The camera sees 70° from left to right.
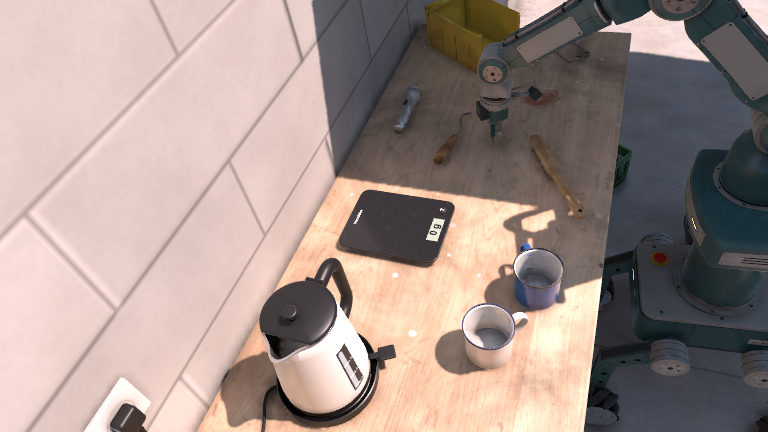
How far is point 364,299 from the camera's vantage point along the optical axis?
108.2 centimetres

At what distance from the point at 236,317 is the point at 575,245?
26.43 inches

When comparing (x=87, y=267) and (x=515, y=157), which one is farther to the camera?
(x=515, y=157)

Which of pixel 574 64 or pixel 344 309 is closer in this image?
pixel 344 309

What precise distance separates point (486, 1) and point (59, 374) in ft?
4.501

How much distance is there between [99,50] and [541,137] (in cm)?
92.9

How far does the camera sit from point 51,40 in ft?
1.950

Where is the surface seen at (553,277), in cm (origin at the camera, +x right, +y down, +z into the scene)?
(31.8, 11.5, 103.1)

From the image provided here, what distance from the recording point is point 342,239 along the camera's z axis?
3.839 feet

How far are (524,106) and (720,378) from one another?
1118 millimetres

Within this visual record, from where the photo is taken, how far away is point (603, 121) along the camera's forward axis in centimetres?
132.0

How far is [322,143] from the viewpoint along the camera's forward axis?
1237mm

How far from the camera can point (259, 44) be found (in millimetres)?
952

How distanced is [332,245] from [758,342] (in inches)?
43.78

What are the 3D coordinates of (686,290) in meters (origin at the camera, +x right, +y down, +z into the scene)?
(0.792, 0.195, 1.439)

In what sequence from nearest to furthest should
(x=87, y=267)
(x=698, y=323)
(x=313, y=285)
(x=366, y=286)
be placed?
(x=87, y=267), (x=313, y=285), (x=366, y=286), (x=698, y=323)

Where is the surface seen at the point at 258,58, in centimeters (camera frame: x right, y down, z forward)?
(-21.8, -27.4, 95.6)

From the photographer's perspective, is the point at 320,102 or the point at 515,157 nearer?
the point at 320,102

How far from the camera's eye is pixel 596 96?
1.385 m

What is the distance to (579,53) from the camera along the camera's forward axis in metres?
1.516

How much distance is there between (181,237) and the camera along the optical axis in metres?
0.842

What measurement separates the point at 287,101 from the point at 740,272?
110.1cm

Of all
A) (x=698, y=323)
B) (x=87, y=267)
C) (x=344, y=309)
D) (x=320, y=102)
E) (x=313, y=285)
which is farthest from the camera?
(x=698, y=323)
